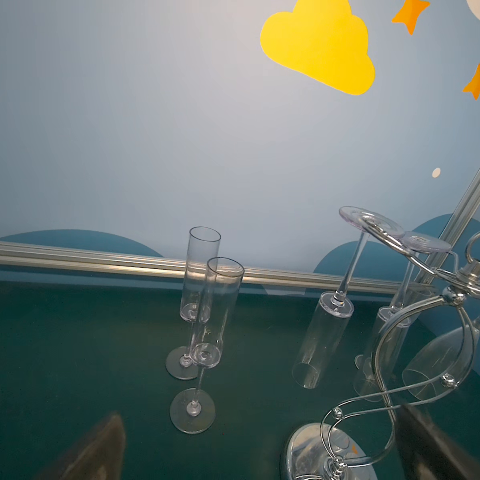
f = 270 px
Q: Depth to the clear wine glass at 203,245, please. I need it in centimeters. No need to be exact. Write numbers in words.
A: Thirty-seven centimetres
